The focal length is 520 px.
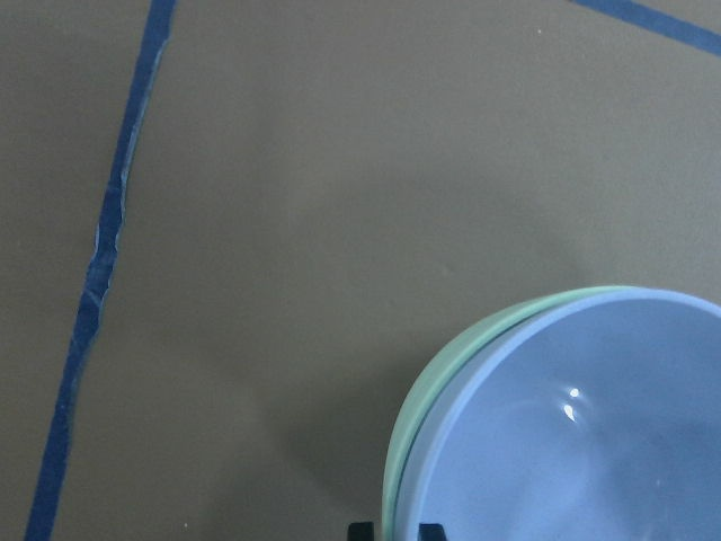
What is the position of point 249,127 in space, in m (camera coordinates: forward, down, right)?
(0.210, -0.058, -0.045)

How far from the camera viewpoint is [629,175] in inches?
9.25

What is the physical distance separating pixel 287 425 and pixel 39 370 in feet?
0.323

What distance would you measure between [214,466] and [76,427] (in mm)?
56

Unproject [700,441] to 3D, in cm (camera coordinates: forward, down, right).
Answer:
(19.3, 6.3, 12.6)

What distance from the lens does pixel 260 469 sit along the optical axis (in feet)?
0.705

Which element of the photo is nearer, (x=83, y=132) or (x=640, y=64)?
(x=83, y=132)

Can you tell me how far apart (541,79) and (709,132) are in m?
0.086

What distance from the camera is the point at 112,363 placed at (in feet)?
0.674

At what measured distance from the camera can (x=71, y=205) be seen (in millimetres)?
202

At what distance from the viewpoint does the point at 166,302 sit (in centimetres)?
20.8

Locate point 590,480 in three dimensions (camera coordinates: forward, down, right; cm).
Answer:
(20.6, 8.2, 9.1)

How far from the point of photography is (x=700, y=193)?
9.46 inches

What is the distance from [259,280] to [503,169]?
0.114m

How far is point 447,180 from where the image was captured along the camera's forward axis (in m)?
0.223

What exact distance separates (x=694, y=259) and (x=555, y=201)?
7.3cm

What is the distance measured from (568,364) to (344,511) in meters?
0.110

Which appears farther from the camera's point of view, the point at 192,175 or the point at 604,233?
the point at 604,233

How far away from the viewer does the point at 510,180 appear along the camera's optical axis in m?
0.227

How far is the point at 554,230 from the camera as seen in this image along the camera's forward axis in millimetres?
230

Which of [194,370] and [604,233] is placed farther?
[604,233]
